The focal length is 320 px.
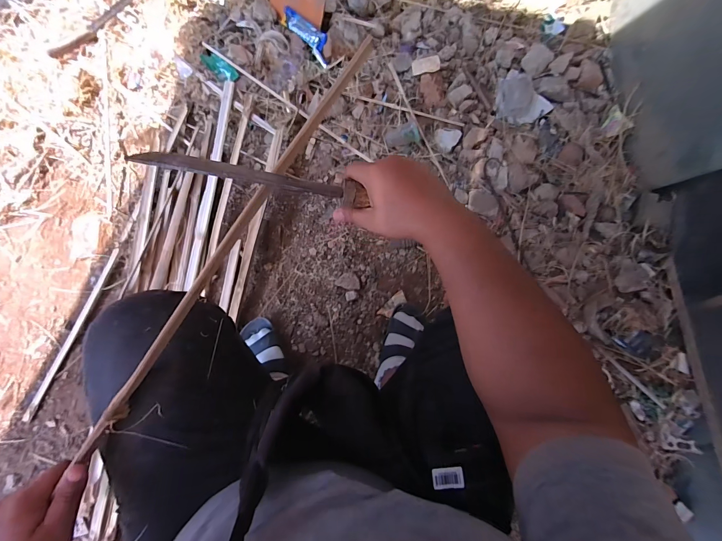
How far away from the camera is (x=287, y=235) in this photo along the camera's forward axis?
86.3 cm

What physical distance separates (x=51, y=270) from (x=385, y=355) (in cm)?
90.2

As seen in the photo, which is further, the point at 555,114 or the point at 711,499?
the point at 555,114

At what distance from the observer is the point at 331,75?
915 mm

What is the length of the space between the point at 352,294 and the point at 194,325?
0.447 metres

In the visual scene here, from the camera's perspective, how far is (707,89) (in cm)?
77.1

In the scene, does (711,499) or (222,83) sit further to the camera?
(222,83)

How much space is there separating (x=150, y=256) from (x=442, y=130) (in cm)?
85.6

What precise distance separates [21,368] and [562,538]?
3.643ft

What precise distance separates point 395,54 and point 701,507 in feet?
4.203

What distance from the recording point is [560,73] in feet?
3.151

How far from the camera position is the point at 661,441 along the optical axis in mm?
680

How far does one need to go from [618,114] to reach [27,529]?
1.398 m

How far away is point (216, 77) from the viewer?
2.990 ft

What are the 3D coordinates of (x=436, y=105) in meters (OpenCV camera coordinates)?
(0.221, -0.482, 0.928)

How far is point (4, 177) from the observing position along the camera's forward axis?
877 millimetres

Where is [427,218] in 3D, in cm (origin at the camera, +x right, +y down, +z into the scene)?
(6.6, -5.2, 31.6)

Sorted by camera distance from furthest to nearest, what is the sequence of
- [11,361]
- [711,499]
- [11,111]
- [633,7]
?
[633,7] → [11,111] → [11,361] → [711,499]

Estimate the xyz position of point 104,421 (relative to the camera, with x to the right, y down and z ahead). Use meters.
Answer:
(-0.271, 0.160, 0.336)

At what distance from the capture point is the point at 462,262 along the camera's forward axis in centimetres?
30.3

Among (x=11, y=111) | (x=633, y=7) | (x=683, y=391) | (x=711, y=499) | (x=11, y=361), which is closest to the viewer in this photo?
(x=711, y=499)

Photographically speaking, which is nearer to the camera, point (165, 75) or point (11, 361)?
point (11, 361)

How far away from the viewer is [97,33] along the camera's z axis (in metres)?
0.923
